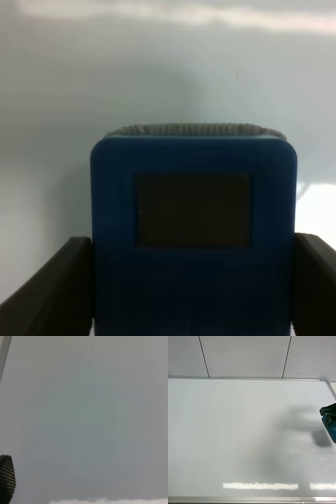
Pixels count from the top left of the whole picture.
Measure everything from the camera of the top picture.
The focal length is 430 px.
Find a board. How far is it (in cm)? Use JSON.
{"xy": [166, 70], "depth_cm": 17.6}
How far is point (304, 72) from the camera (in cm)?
17.8
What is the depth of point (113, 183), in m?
0.119
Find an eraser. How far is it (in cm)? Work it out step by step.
Location: (193, 211)
Edges: (93, 232), (293, 232)
Apparent span = 293 - 93 = 200 px
Real span: about 5.6 cm
Distance from the camera = focal length * real span / apparent span = 430 * 5.6 / 200 = 12.0 cm
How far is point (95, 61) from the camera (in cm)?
17.3
